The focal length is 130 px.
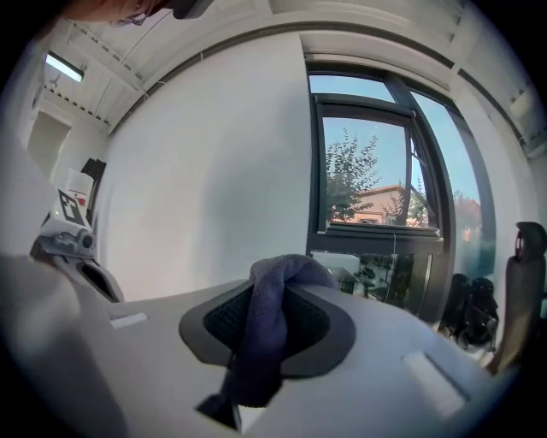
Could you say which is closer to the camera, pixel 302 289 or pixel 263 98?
pixel 302 289

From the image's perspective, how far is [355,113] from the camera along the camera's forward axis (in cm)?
61.1

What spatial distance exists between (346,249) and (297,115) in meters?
0.528

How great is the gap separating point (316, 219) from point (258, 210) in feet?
1.051

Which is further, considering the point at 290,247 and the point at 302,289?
the point at 290,247

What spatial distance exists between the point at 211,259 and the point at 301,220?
249 millimetres

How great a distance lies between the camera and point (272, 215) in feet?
0.954

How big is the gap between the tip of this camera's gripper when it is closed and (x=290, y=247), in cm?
17.0

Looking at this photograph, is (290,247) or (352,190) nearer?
(290,247)

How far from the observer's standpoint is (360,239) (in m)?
0.479

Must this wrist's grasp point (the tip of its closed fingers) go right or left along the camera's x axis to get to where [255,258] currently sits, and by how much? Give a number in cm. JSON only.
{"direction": "left", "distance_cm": 2.7}

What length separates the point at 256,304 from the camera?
81 millimetres

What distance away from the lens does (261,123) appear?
345mm

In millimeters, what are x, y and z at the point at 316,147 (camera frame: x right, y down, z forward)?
(218, -331, 556)

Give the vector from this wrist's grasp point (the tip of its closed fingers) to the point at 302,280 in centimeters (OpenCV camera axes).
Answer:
(3.2, -0.2, -1.0)

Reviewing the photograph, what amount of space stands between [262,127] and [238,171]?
16.1cm

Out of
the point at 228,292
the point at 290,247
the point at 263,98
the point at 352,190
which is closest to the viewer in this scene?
the point at 228,292

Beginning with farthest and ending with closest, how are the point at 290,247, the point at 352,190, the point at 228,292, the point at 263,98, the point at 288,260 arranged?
the point at 352,190, the point at 263,98, the point at 290,247, the point at 288,260, the point at 228,292

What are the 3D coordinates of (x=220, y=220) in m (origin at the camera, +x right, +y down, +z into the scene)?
(-0.130, 0.010, 0.323)

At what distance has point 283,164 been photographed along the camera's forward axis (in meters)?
0.305

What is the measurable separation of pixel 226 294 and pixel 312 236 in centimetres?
49.6

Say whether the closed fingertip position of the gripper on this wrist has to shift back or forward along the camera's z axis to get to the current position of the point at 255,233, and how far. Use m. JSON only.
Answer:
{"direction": "forward", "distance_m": 0.187}

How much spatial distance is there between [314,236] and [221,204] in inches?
15.33

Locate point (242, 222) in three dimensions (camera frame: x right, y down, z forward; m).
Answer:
(-0.069, 0.015, 0.307)

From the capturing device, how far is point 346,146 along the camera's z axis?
624 mm

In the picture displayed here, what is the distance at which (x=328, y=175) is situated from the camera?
621 mm

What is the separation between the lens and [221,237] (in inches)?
12.41
